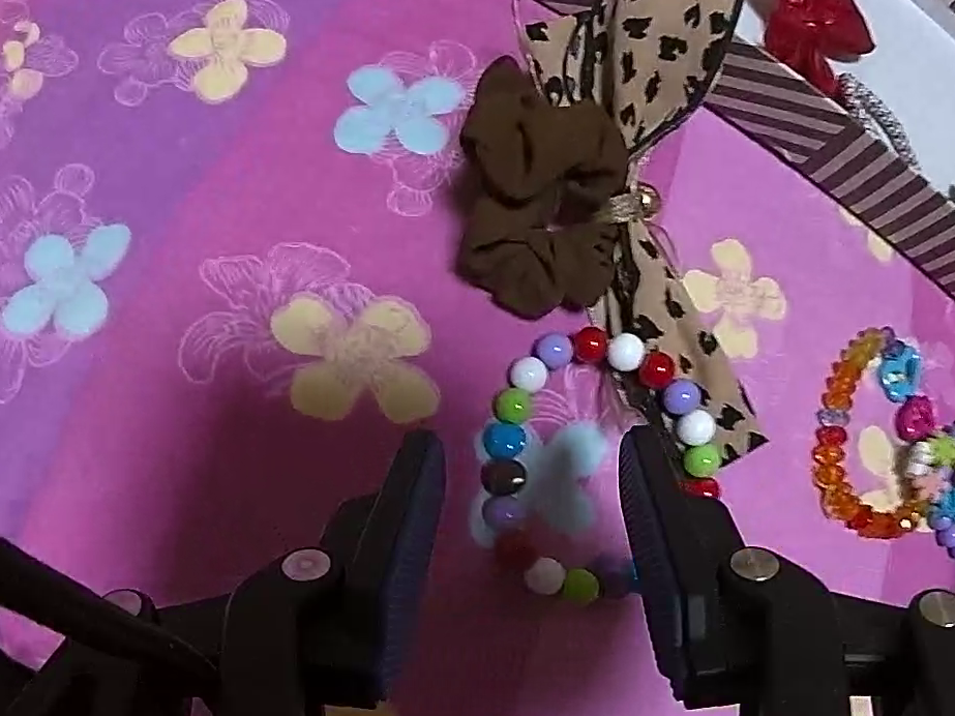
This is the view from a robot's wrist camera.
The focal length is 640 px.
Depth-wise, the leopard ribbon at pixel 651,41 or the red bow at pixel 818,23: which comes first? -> the leopard ribbon
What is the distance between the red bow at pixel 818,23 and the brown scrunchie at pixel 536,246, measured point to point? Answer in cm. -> 19.1 cm
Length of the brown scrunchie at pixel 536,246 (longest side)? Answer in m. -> 0.056 m
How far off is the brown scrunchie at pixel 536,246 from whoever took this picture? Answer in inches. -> 6.3 in
